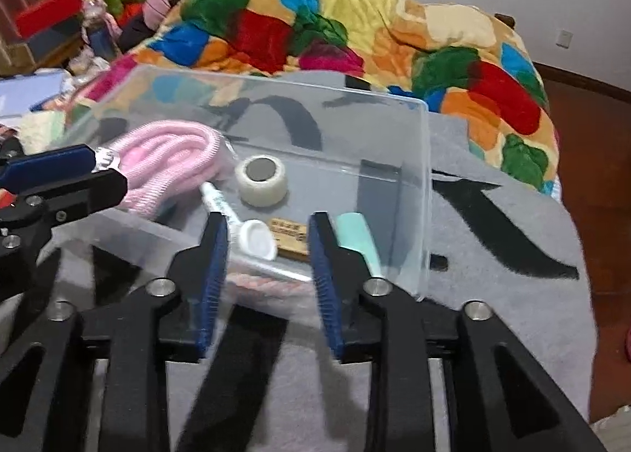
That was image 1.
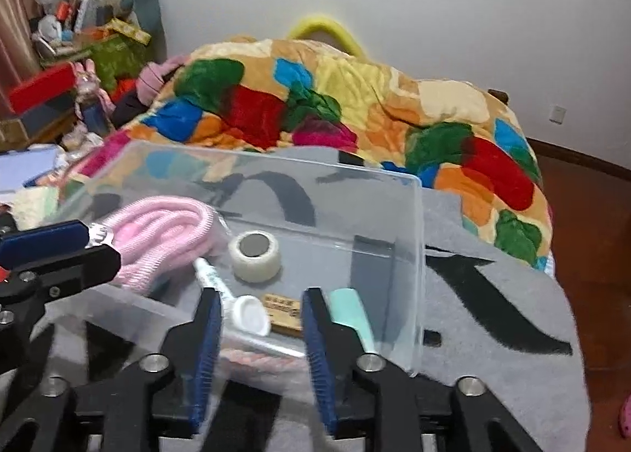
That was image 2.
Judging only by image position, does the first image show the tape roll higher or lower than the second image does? higher
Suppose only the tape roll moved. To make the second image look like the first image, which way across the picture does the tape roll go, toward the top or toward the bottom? toward the top
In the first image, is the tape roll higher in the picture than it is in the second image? yes
